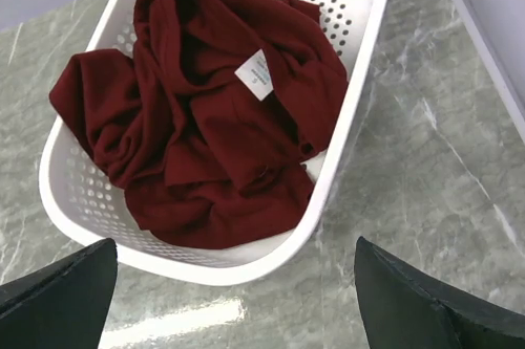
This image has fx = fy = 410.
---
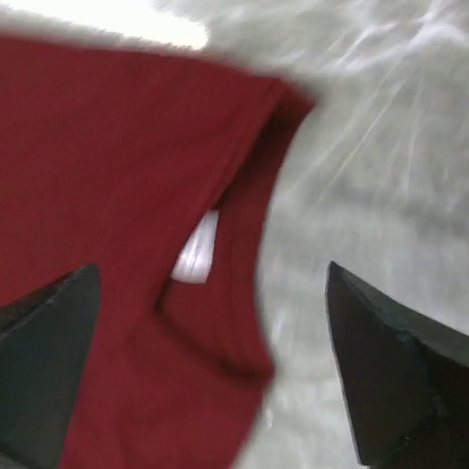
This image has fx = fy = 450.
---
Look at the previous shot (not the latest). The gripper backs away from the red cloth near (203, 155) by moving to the right.
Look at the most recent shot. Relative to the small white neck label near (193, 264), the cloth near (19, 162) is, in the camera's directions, 9.3 cm to the left, 5.5 cm up and 0.4 cm back.
